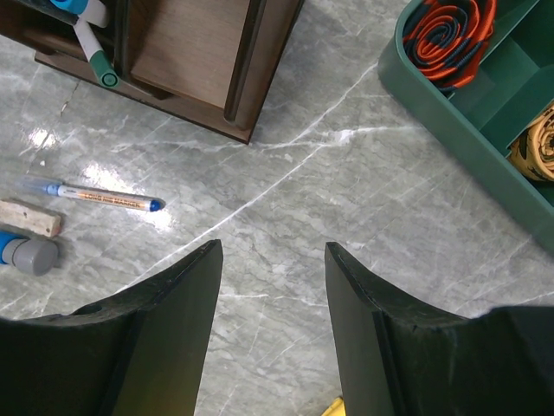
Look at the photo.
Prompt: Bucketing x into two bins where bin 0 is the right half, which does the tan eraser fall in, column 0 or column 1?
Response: column 1

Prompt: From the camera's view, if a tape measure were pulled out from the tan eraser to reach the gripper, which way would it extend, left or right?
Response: right

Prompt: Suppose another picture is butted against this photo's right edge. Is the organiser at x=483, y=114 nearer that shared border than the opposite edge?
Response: yes

